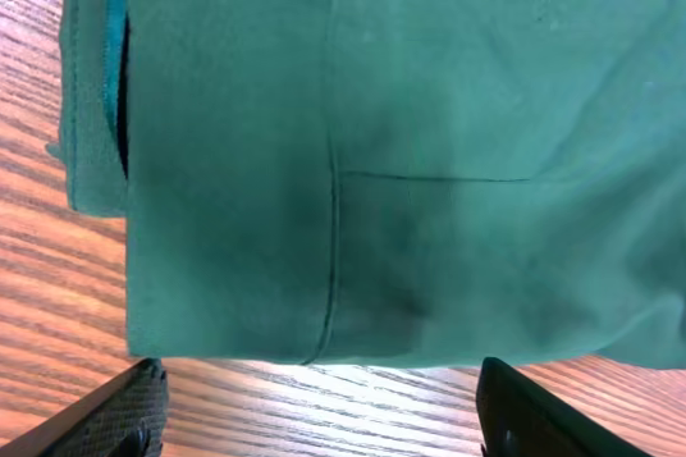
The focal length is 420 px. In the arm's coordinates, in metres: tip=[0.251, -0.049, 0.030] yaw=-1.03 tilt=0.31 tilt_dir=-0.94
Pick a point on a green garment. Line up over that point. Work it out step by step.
Green garment: at (425, 192)
Spot straight below the gripper: (293, 311)
Error right in the image ~ 0.049 m
Error up in the image ~ 0.025 m
Image right, in the arm's axes = (cos(yaw), sin(yaw)) = (cos(-1.03), sin(-1.03)) = (0.515, -0.857)
Image up, in the arm's axes = (-sin(yaw), cos(yaw)) = (0.857, 0.515)
Move = error right * image right + error up * image up = 0.049 * (0.515, -0.857) + 0.025 * (0.857, 0.515) = (0.047, -0.029) m
Goal = tip + move = (0.251, -0.049) + (0.047, -0.029) = (0.298, -0.078) m
Length of the move = sqrt(0.047**2 + (-0.029)**2) = 0.055 m
Lined up already (within 0.02 m)? 0.055 >= 0.02, so no
